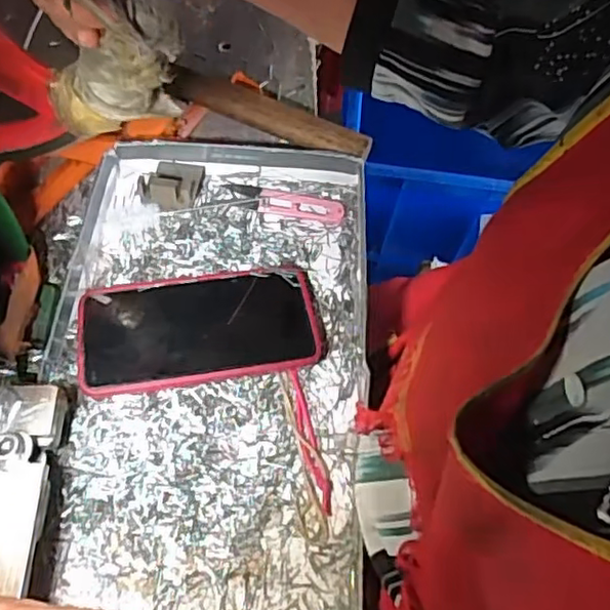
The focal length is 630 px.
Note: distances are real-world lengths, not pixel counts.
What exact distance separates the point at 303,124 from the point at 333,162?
0.143 feet

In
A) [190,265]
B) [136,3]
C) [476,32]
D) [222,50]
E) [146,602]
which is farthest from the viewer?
[222,50]

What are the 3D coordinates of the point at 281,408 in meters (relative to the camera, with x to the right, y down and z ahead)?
(-0.017, 0.064, 0.448)

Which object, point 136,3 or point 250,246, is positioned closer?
point 136,3

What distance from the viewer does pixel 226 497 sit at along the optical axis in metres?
0.425

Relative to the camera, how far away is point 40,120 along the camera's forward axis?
0.368 meters

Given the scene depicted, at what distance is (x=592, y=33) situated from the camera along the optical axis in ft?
0.957

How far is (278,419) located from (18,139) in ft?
0.819

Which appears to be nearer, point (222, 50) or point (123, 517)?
point (123, 517)

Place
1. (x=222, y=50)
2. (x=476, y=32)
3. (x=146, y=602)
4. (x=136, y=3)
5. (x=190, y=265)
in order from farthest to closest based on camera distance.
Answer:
(x=222, y=50)
(x=190, y=265)
(x=146, y=602)
(x=476, y=32)
(x=136, y=3)

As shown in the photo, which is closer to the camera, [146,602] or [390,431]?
[390,431]

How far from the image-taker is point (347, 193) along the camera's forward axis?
0.519m

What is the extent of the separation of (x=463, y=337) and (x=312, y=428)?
151mm

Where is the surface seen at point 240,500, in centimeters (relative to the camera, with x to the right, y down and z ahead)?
(-4.2, 11.5, 42.6)

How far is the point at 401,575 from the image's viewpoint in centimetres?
36.1

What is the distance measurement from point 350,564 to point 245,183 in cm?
28.4

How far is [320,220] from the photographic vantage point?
50.6cm

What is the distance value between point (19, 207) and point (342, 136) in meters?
0.267

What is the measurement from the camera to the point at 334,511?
1.409ft

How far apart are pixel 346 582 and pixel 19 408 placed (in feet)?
0.707

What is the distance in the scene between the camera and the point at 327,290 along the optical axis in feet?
1.595

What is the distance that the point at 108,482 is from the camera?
1.359 ft

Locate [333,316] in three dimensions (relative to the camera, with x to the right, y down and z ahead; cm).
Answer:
(2.0, 0.3, 47.9)
